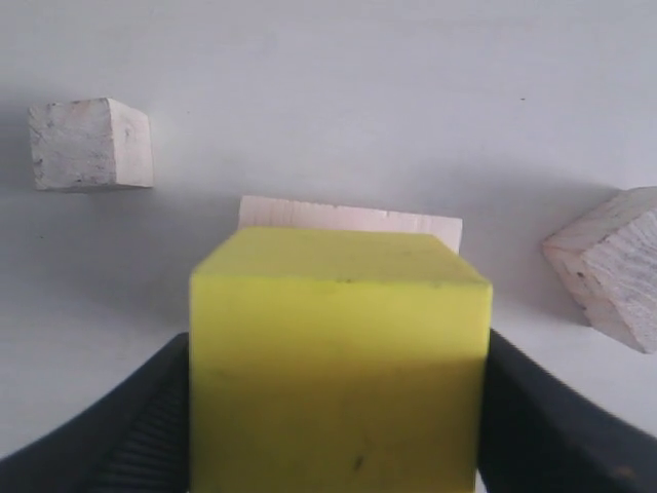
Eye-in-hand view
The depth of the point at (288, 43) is 0.259 m.
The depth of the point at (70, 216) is 0.274 m.
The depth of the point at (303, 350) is 0.093 m.
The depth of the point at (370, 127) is 0.257 m.
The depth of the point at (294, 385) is 0.093 m.
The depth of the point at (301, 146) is 0.261 m.
